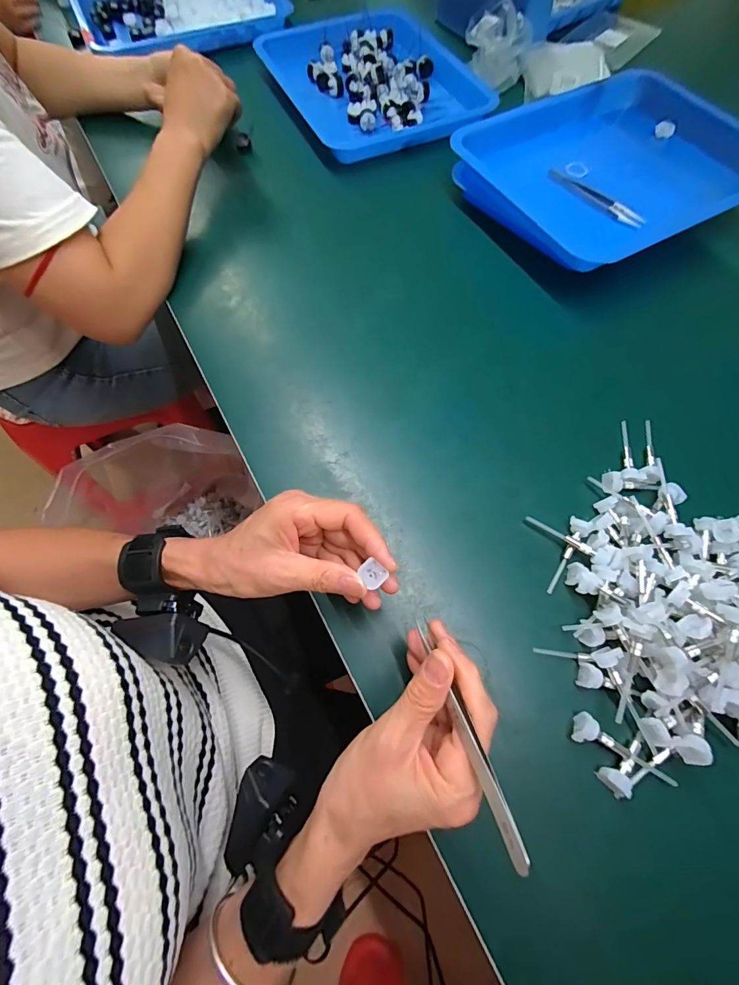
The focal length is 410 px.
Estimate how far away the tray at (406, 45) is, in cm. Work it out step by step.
Endpoints: (253, 43), (498, 103)
True span ≈ 37.0 cm
Apparent span = √((498 − 253)² + (103 − 43)²) = 252 px
Depth = focal length × true span / apparent span = 410 × 37.0 / 252 = 60.2 cm
